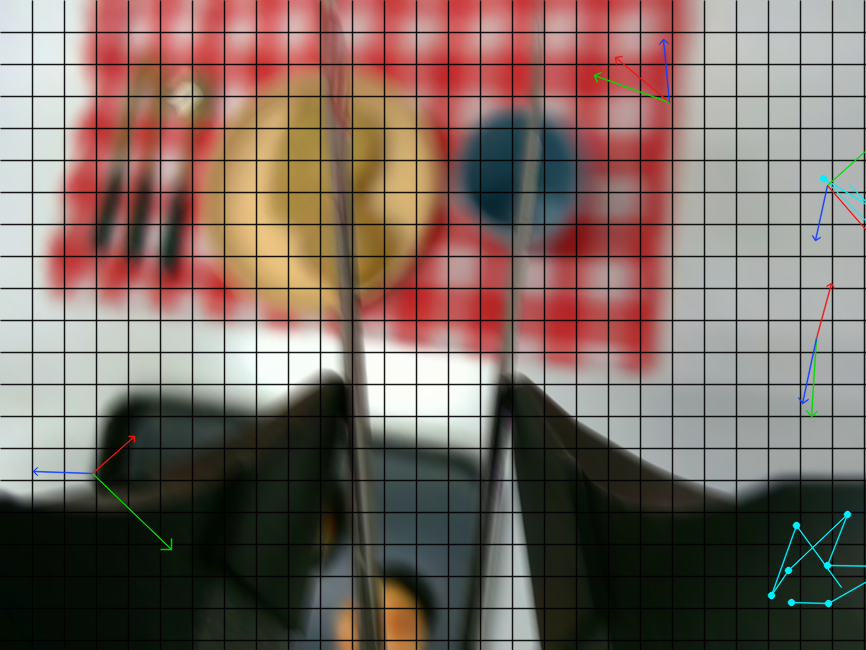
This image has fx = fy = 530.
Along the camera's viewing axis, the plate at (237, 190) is 18 inches out.
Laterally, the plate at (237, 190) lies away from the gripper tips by 7 inches to the left.
